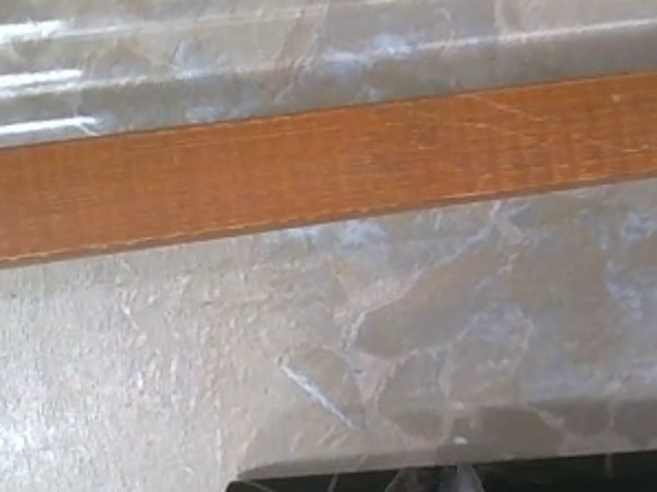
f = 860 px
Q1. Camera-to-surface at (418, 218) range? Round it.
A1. Relative to the camera, the surface at (418, 218) sits at a depth of 18cm.

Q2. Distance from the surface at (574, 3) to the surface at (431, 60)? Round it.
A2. The direct distance between the surface at (431, 60) and the surface at (574, 3) works out to 3cm.

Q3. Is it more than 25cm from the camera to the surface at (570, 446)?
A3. No

